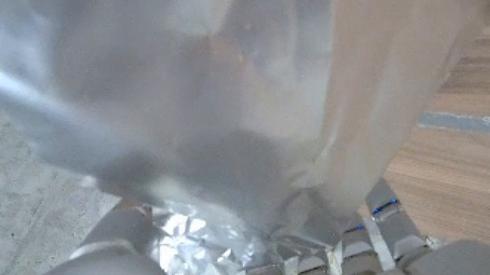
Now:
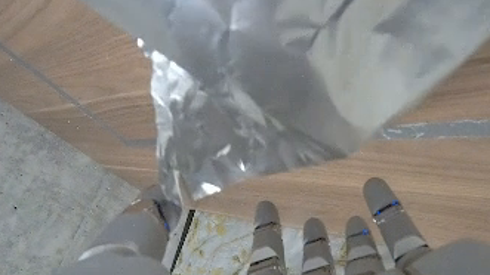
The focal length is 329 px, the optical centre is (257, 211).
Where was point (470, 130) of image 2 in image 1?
[449, 123]
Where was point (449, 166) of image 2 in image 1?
[426, 153]
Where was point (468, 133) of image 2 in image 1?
[447, 126]
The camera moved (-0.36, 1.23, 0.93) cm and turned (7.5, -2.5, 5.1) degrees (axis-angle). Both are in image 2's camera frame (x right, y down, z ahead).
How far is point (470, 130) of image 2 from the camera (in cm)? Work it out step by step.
Same point in image 1: (449, 123)
Lens distortion: small, but non-square pixels can throw off triangulation
Depth ≈ 23.7 cm
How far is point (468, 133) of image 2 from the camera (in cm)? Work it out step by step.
Same point in image 1: (447, 126)
Lens distortion: small, but non-square pixels can throw off triangulation
Depth ≈ 23.9 cm
